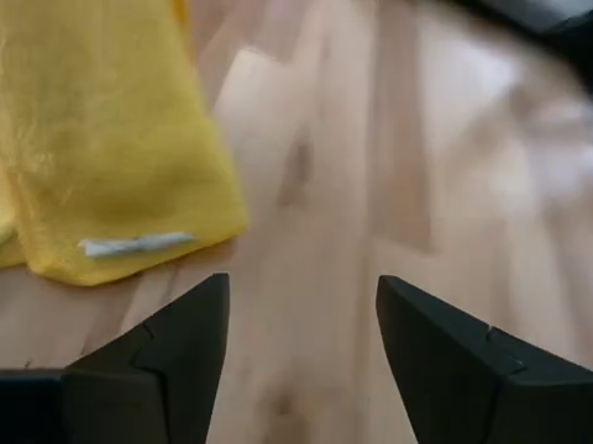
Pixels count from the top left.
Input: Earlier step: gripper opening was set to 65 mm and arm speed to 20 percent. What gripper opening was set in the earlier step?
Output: 65 mm
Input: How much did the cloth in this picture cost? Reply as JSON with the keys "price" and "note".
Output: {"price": null, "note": "The price can't be told from the photo."}
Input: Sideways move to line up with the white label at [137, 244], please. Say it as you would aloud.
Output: left: sixty millimetres
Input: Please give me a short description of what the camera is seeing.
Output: A yellow cloth with a small whitish strip near its edge lies on a wooden surface at the left. Two dark gripper fingers reach in from the bottom corners, with a gap between them. Something dark and blurry is at the top right.
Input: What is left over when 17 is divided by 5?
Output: 2
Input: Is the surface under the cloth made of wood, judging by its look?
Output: Yes, it looks like wood.
